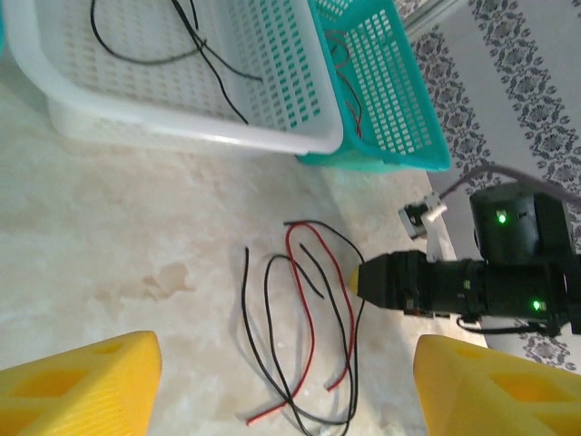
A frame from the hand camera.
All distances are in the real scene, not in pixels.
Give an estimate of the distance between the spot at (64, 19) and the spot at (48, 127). 10.1 cm
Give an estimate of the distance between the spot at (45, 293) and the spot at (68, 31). 21.6 cm
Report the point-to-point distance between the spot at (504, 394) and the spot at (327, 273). 36.6 cm
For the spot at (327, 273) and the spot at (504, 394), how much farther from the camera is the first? 36.4 cm
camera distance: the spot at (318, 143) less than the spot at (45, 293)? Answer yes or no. no
